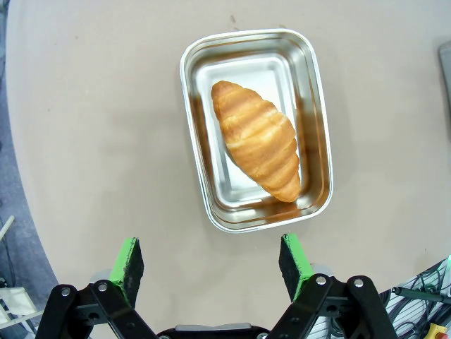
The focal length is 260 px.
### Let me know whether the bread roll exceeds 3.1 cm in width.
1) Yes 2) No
1)

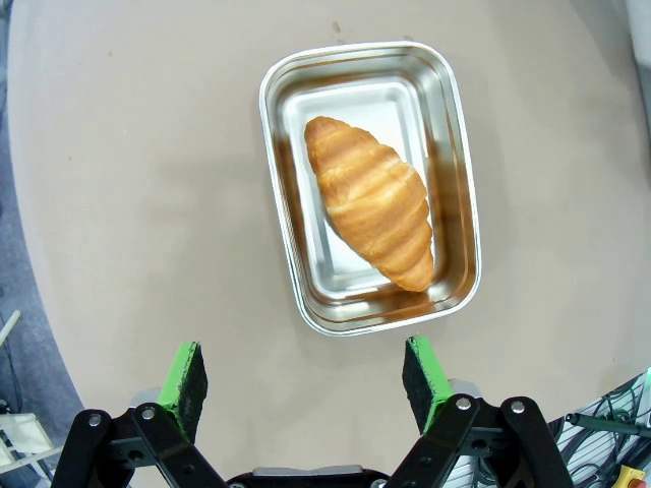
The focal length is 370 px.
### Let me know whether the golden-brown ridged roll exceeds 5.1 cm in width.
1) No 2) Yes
2)

